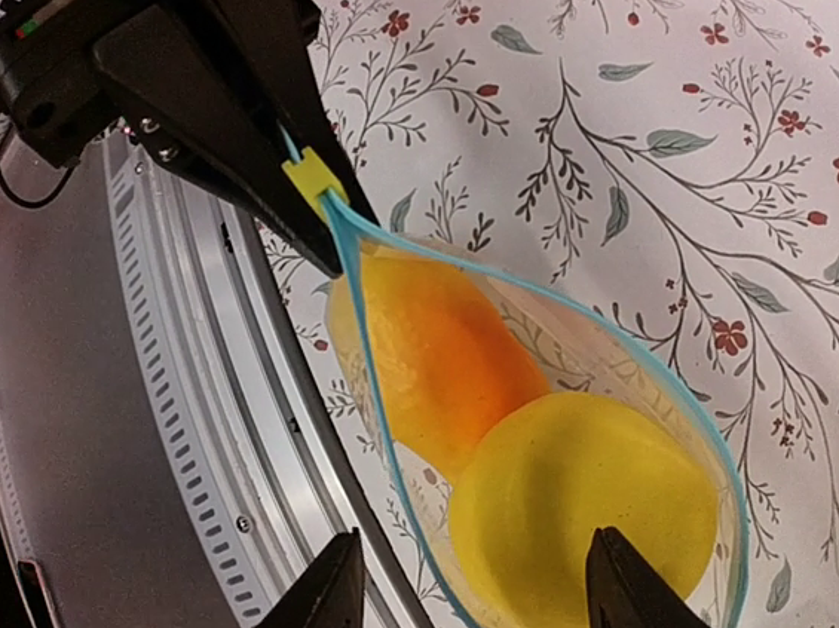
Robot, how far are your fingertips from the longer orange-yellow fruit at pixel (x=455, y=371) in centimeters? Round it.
Close to 6 centimeters.
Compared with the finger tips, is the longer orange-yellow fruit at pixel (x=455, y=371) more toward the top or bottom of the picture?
The longer orange-yellow fruit at pixel (x=455, y=371) is nearer the top of the picture than the finger tips.
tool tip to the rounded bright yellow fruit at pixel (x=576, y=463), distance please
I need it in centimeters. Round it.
Around 4 centimeters to the rounded bright yellow fruit at pixel (x=576, y=463).
